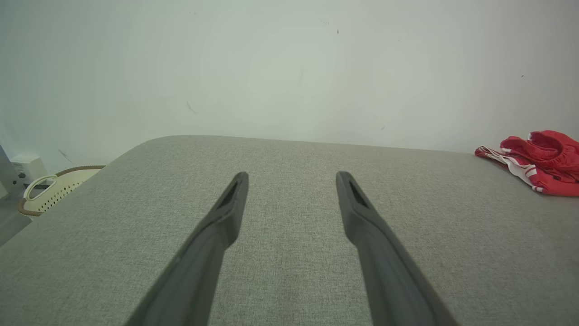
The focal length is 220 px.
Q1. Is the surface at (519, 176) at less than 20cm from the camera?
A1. No

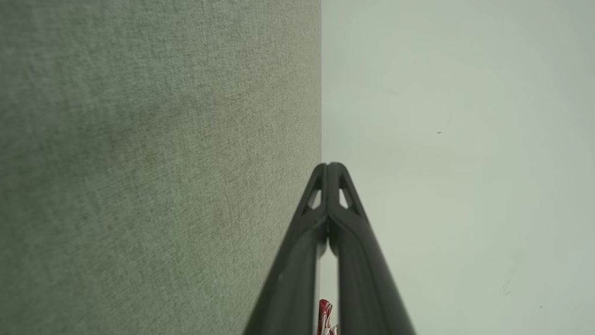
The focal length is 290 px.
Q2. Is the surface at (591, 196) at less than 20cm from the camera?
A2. No

